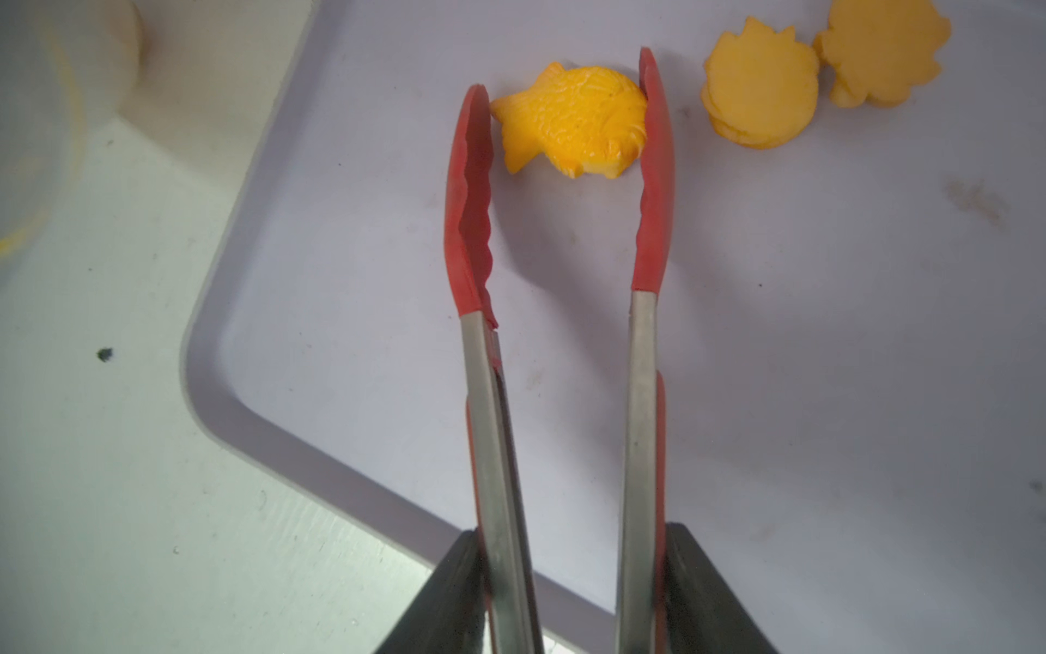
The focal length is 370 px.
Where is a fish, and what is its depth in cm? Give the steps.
Location: (579, 116)
Edge pixels: (498, 120), (644, 120)
Size in pixels = 644 - 498 = 146 px
Real size ≈ 5.4 cm
Depth = focal length × real size / size in pixels = 370 × 5.4 / 146 = 13.7 cm
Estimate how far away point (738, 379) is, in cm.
13.5
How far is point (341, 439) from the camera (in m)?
0.153
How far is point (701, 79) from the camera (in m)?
0.139
